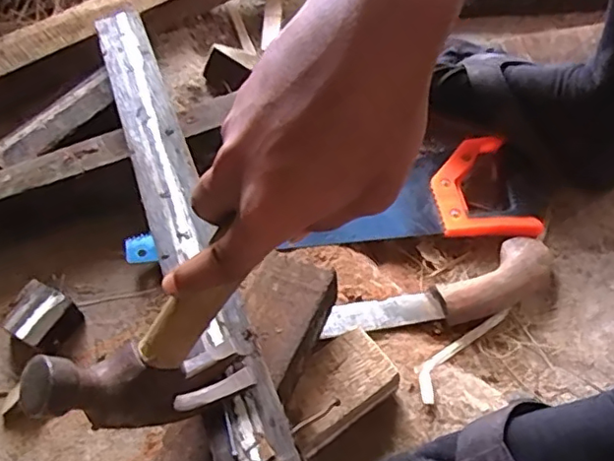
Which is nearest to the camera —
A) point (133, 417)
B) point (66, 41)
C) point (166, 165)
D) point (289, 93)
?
point (289, 93)

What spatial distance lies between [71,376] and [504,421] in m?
0.285

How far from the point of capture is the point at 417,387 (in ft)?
1.542

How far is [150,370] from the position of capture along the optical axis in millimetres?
310

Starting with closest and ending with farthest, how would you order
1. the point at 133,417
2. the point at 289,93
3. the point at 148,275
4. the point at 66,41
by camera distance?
1. the point at 289,93
2. the point at 133,417
3. the point at 148,275
4. the point at 66,41

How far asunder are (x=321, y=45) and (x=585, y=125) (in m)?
0.450

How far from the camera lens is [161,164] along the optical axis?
50.2 cm

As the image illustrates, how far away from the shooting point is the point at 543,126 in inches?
23.41

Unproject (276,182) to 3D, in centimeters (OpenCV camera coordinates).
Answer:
(-1.2, -1.8, 22.4)

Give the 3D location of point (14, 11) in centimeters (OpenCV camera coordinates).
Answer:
(-38.6, -28.7, 77.1)

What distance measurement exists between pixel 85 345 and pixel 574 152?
512mm

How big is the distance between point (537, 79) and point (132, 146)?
392 millimetres

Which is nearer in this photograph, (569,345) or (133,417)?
(133,417)

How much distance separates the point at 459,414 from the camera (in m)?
0.456

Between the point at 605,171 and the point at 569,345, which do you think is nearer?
the point at 569,345

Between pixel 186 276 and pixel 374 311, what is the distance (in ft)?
0.876

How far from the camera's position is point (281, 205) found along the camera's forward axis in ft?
0.743

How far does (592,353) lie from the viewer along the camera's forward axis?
52.0 centimetres

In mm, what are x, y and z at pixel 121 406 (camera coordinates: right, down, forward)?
(-102, 97, 310)

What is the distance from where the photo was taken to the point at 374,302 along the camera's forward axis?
517mm

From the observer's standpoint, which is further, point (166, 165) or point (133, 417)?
point (166, 165)

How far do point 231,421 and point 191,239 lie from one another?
0.153 m

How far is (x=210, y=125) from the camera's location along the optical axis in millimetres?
574
